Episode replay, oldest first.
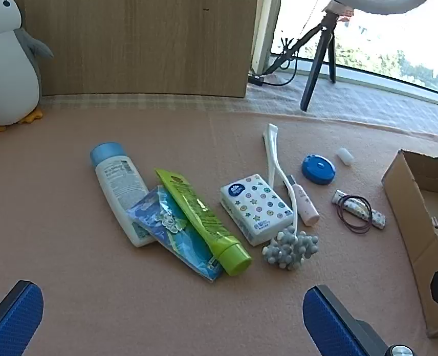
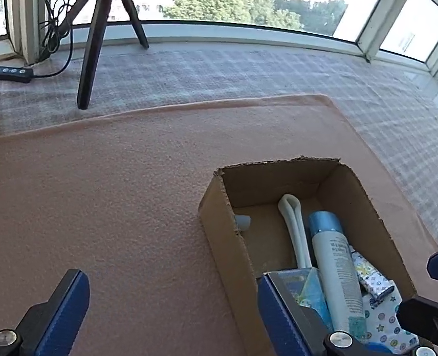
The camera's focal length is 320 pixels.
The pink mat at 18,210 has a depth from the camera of 25.1 centimetres.
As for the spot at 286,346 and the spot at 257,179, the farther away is the spot at 257,179.
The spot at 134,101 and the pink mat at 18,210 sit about 21.3 centimetres from each other.
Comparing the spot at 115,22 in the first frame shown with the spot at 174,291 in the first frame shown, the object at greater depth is the spot at 115,22 in the first frame shown.
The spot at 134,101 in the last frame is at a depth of 39.9 centimetres.
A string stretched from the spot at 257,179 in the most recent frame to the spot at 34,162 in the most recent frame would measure 23.3 centimetres.
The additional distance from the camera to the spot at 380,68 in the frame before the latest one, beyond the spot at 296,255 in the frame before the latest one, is 43.3 centimetres.
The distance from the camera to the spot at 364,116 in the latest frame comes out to 59.1 centimetres.
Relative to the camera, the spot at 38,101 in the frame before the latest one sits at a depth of 42.7 centimetres.
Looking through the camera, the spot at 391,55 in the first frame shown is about 71.7 centimetres away.
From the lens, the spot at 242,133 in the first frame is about 47.9 centimetres away.
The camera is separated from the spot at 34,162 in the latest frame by 29.0 centimetres.
